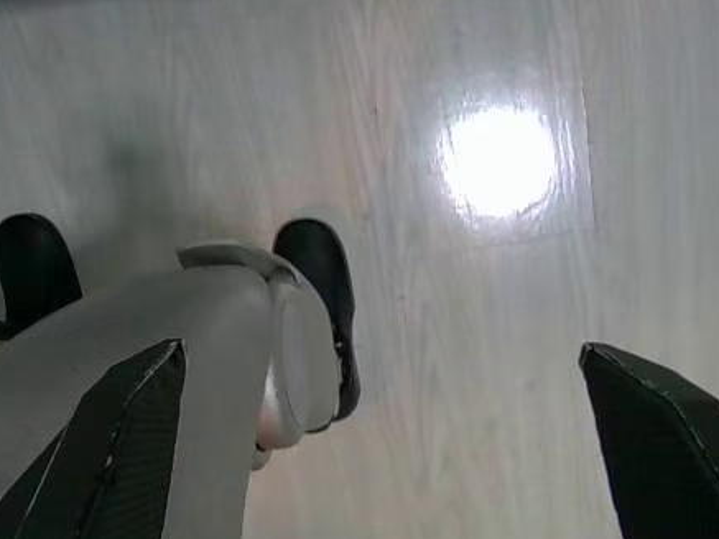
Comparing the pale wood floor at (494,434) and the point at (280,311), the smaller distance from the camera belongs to the point at (280,311).
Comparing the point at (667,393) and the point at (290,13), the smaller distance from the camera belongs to the point at (667,393).
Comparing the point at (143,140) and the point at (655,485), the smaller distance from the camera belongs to the point at (655,485).
